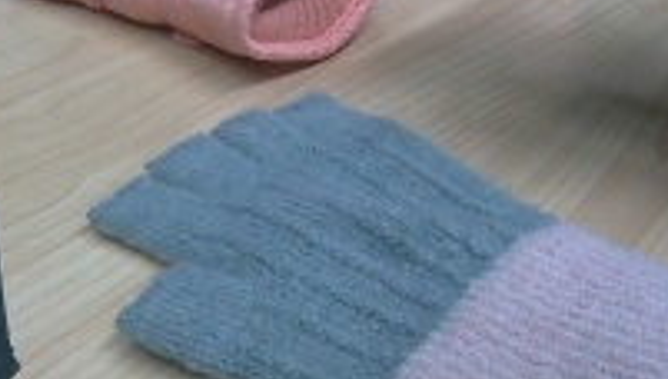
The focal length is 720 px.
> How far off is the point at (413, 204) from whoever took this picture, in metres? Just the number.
0.205
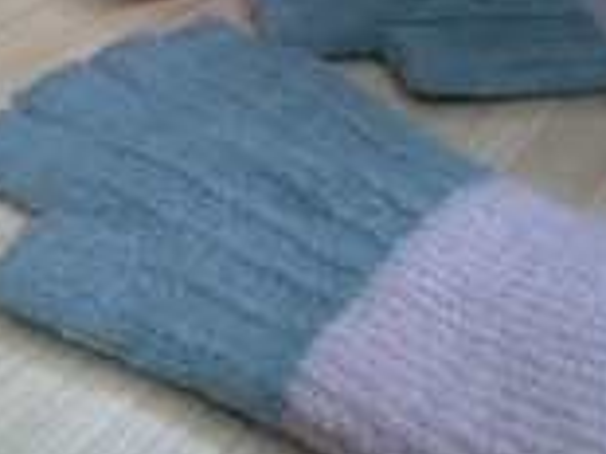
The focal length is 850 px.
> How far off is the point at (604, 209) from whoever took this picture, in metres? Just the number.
0.217
